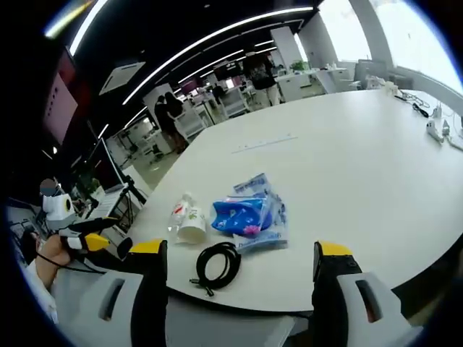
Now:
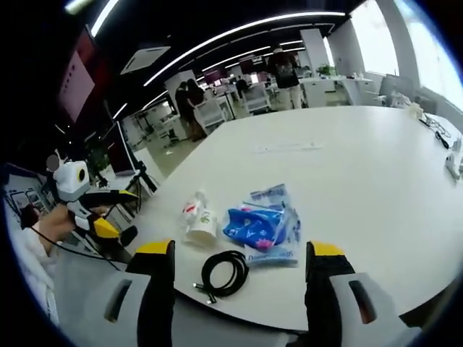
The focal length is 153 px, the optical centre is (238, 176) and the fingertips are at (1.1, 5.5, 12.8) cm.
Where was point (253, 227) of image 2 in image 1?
[239, 216]
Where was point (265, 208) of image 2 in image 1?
[249, 197]
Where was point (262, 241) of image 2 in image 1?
[249, 227]
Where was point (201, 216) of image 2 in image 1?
[189, 214]
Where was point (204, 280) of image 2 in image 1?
[199, 274]
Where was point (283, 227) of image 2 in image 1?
[268, 211]
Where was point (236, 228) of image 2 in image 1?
[224, 220]
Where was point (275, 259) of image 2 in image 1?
[264, 242]
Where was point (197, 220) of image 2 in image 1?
[186, 218]
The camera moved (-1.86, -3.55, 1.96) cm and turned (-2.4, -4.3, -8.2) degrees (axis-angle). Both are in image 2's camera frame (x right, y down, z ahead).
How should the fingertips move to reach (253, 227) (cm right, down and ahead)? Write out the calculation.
In image 1: (239, 216)
Lens distortion: too large to triangulate
Depth ≈ 32.9 cm
Right of the camera ≈ 3.3 cm
Down from the camera ≈ 11.5 cm
From the fingertips = (right, down, depth) − fingertips = (3.3, 11.5, 32.9) − (1.1, 5.5, 12.8) = (2.2, 6.0, 20.1) cm
Is that point where the fingertips would close? no
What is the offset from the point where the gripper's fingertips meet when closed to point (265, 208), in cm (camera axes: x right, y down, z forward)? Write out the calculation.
In image 1: (249, 197)
Lens distortion: too large to triangulate
Depth ≈ 37.9 cm
Right of the camera ≈ 6.9 cm
Down from the camera ≈ 8.2 cm
From the fingertips = (right, down, depth) − fingertips = (6.9, 8.2, 37.9) − (1.1, 5.5, 12.8) = (5.8, 2.7, 25.1) cm
Is that point where the fingertips would close? no
